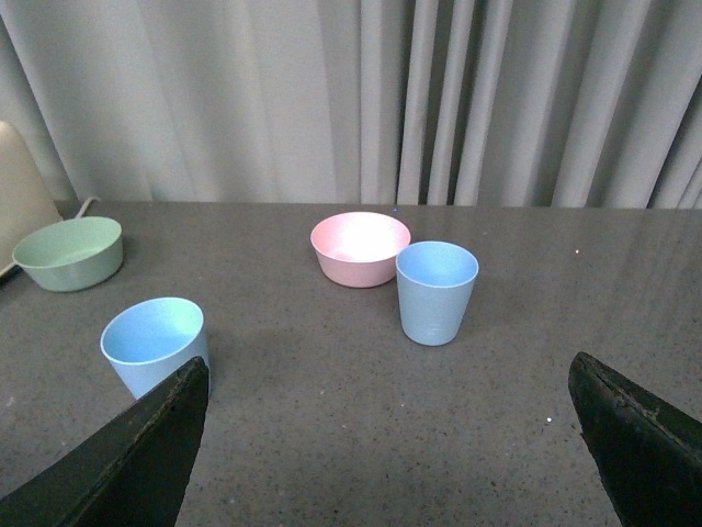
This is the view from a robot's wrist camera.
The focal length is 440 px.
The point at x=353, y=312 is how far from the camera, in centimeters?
48.8
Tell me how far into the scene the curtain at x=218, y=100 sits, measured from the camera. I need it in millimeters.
651
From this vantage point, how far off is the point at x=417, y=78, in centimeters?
58.7
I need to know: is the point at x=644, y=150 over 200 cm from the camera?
No
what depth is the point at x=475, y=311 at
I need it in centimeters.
48.7
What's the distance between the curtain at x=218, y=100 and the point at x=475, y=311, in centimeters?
48.0
